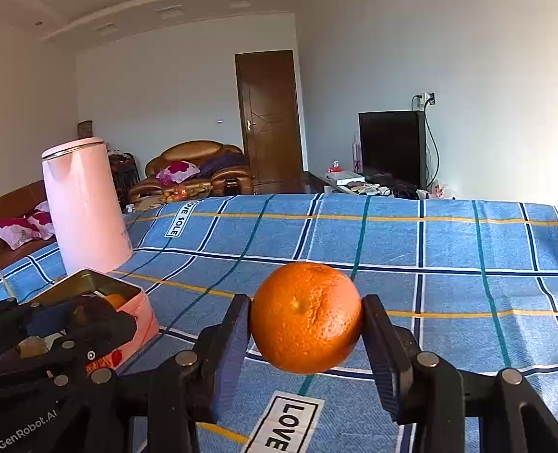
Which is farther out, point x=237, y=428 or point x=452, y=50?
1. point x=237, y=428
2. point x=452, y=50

2

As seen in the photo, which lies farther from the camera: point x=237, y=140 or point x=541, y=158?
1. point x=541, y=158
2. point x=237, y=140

2

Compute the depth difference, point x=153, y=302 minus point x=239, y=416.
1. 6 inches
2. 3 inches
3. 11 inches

1

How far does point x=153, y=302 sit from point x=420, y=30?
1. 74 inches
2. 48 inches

1

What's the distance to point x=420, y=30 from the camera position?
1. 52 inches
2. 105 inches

1

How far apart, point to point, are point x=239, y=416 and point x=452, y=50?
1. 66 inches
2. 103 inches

1

